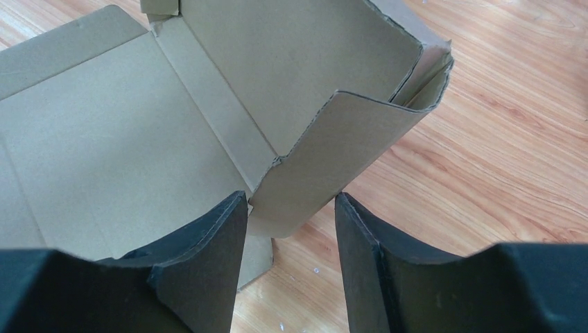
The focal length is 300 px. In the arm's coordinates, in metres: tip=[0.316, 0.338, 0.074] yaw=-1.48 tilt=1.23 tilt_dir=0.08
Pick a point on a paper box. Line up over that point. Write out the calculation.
Paper box: pixel (254, 98)
Spot straight below the gripper: (279, 200)
Offset right in the picture ≈ -0.020 m
Offset up in the picture ≈ 0.083 m
Picture right, in the arm's axes = (cos(yaw), sin(yaw)) = (cos(-1.48), sin(-1.48)) = (0.091, -0.996)
Picture up, in the arm's axes = (-sin(yaw), cos(yaw)) = (0.996, 0.091)
Move = offset right × picture right + offset up × picture up = -0.020 × (0.091, -0.996) + 0.083 × (0.996, 0.091) = (0.081, 0.027) m
Goal = tip + move = (0.316, 0.338) + (0.081, 0.027) = (0.397, 0.365) m
Length of the move = √(0.081² + 0.027²) = 0.085 m
Lined up before the move (within 0.02 m)? 0.085 ≥ 0.02, so no
